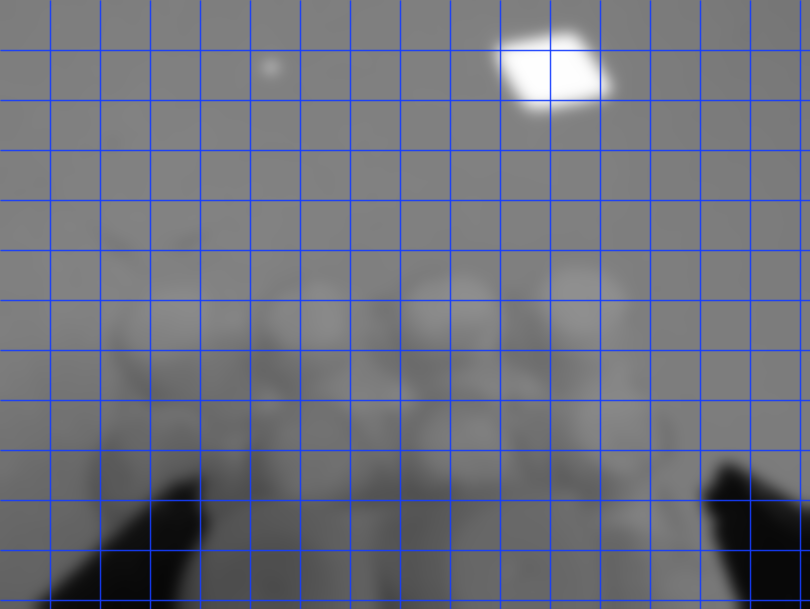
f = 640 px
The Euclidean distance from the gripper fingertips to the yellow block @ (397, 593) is 0.024 metres.
